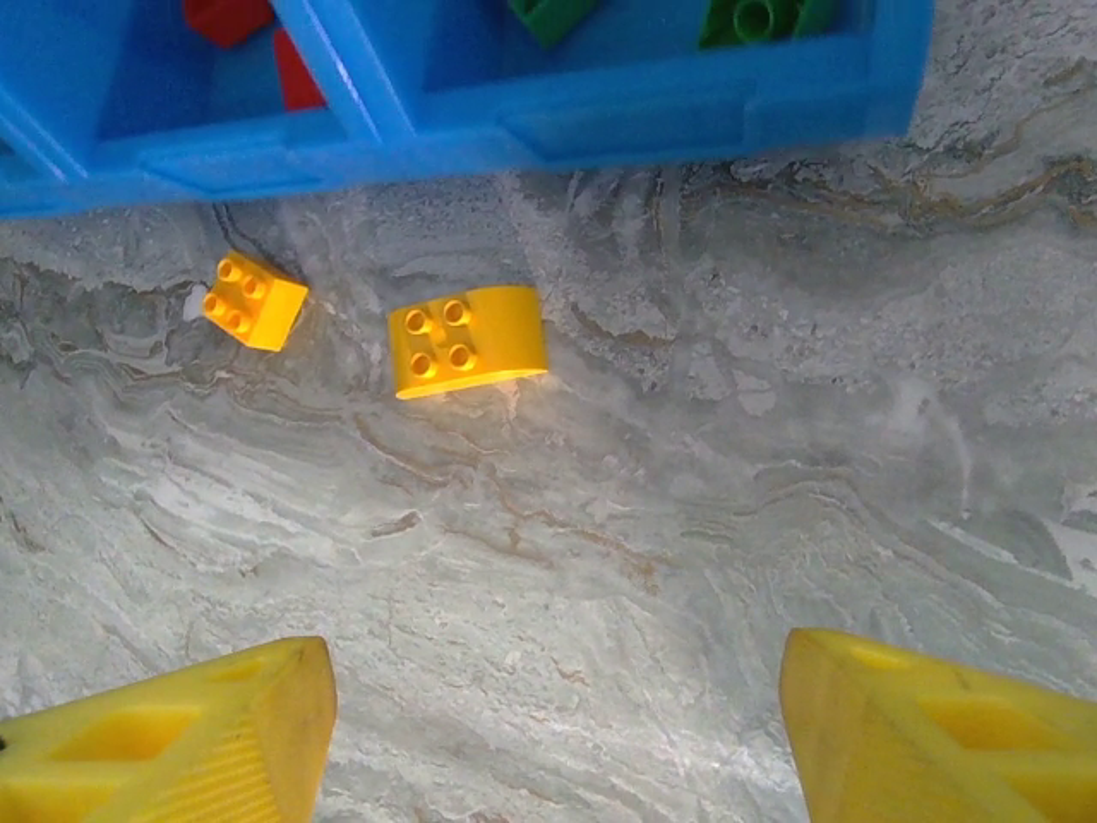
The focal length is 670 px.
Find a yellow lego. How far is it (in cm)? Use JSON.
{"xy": [470, 338], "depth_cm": 24.0}
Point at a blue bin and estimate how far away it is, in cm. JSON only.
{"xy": [124, 110], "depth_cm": 26.5}
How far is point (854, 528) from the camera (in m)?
0.21
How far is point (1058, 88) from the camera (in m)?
0.19
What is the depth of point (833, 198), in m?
0.21
